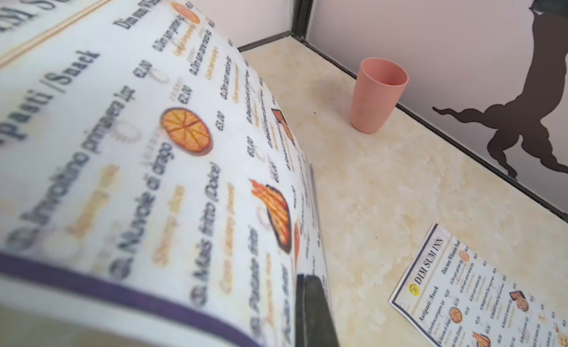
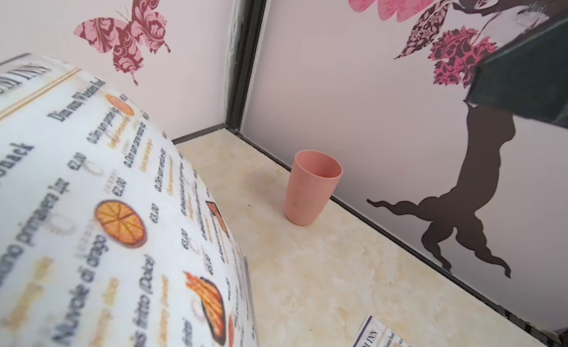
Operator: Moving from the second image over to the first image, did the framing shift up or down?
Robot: down
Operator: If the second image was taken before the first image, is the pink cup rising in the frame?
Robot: yes
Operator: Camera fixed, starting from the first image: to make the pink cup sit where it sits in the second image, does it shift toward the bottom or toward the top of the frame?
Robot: toward the bottom
